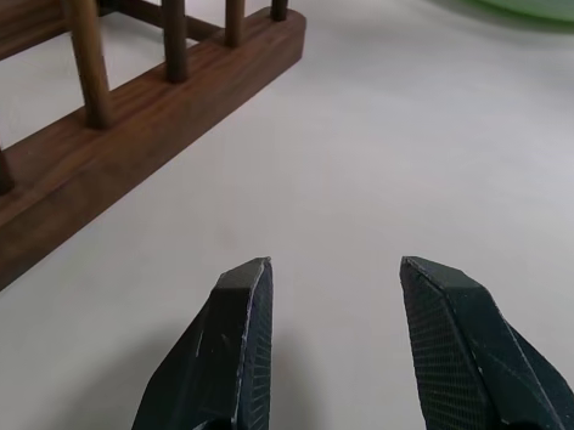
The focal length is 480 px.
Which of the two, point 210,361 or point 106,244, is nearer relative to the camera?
point 210,361

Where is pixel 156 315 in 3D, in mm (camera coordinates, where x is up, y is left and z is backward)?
(-27, 35, -129)

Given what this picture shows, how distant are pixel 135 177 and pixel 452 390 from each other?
0.128 metres

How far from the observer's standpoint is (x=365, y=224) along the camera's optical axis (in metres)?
0.164

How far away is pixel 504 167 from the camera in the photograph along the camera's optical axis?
0.198 meters

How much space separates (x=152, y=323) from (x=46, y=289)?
3.2cm

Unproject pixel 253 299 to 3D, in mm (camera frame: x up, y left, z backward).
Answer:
(-14, 5, -77)

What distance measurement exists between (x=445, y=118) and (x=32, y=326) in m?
0.184

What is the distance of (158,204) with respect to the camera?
16.0 centimetres

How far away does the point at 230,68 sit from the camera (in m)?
0.199

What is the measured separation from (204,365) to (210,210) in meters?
0.099

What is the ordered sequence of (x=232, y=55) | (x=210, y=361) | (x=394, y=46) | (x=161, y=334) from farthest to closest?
(x=394, y=46) > (x=232, y=55) > (x=161, y=334) > (x=210, y=361)

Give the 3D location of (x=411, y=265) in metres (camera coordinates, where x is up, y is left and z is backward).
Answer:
(-0.010, -0.024, -0.092)

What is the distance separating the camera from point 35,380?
4.40 inches

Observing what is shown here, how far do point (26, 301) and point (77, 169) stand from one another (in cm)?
4.1

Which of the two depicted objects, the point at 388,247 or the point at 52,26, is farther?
the point at 52,26

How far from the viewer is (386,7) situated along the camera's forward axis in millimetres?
304

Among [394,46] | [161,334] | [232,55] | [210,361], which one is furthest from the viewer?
[394,46]

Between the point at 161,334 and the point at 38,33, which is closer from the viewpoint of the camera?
the point at 161,334

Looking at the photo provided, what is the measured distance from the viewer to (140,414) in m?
0.060

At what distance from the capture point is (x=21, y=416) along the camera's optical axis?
105mm

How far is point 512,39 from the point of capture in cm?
29.4

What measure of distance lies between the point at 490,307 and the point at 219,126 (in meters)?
0.146
